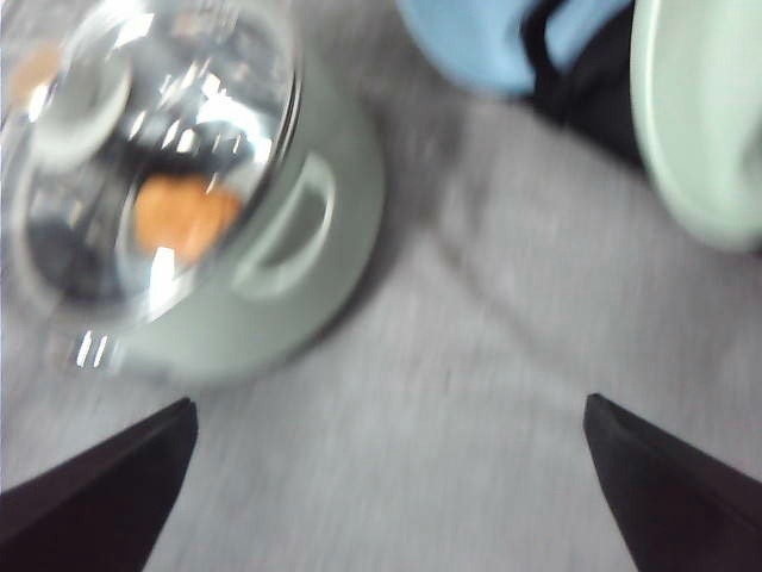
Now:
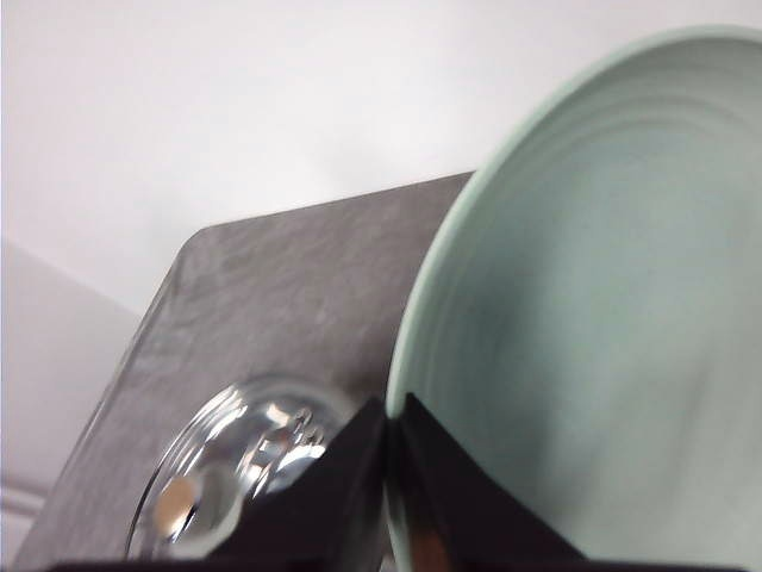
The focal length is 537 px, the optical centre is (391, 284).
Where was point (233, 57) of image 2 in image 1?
out of view
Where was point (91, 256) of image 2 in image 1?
out of view
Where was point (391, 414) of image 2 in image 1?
on the gripper
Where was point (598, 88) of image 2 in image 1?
out of view
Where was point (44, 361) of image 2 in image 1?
out of view
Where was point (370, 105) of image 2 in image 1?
out of view
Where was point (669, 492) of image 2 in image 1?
out of view
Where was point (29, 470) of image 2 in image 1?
out of view
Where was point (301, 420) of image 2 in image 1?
[214, 18]
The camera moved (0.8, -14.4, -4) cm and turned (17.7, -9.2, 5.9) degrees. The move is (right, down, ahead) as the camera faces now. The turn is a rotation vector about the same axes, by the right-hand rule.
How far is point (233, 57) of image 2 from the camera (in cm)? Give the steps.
In image 1: out of view, so can't triangulate
Depth by eye ≈ 63.9 cm
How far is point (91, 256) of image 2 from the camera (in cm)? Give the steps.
In image 1: out of view, so can't triangulate
Depth by eye ≈ 130.5 cm
